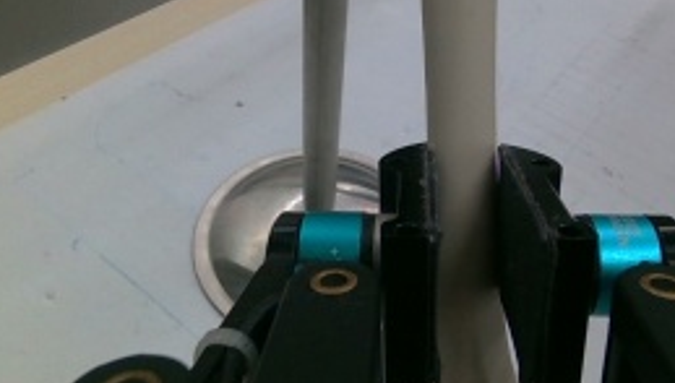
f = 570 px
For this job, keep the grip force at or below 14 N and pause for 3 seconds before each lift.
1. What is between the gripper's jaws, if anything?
a long pale rod
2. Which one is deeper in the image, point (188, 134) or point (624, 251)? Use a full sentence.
Comparing how far point (624, 251) and point (188, 134) are from the camera, the farther is point (188, 134).
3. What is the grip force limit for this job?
The grip force limit is 14 N.
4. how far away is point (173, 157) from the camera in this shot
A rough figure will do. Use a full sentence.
Point (173, 157) appears at a camera distance of 40 centimeters.
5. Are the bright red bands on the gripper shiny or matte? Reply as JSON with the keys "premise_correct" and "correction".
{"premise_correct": false, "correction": "The bright bands on the gripper are teal blue, not red, and they look shiny."}
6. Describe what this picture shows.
A black gripper with blue metal parts holds a pale rod above a white surface, with a second pale rod and a round shiny metal dish behind it.
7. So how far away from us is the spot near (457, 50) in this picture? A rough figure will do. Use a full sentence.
Seen from the camera, the spot near (457, 50) lies at a depth of 9 centimeters.
